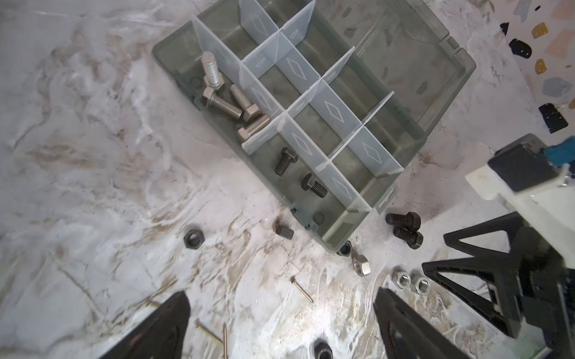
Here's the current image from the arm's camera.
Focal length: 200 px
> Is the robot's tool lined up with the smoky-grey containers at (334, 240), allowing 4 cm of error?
No
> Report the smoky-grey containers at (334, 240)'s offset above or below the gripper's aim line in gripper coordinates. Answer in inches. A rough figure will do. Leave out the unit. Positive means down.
3
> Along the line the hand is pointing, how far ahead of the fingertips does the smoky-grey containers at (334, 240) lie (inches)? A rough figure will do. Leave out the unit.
5
